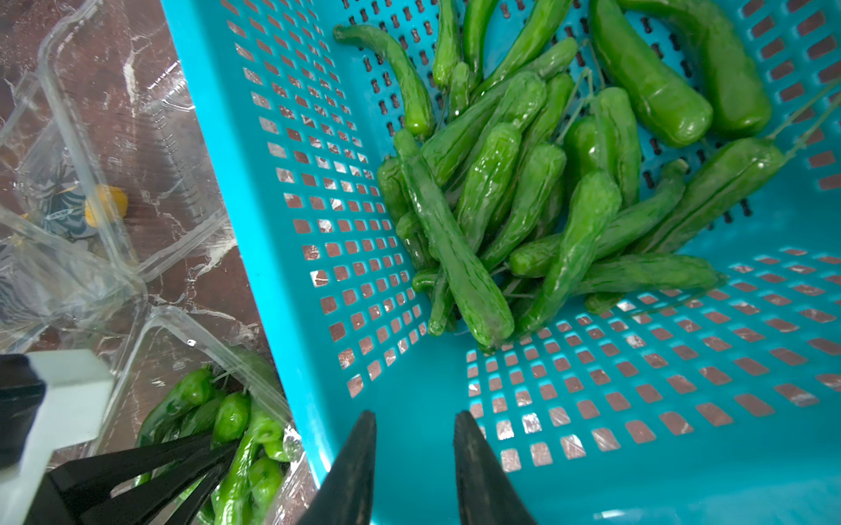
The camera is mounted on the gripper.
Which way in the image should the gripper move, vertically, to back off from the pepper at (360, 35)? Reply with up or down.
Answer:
down
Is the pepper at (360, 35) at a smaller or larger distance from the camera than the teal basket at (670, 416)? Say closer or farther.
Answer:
farther
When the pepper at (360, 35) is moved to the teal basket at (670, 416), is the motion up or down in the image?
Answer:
down
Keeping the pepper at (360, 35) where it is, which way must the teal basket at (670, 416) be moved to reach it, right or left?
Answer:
left
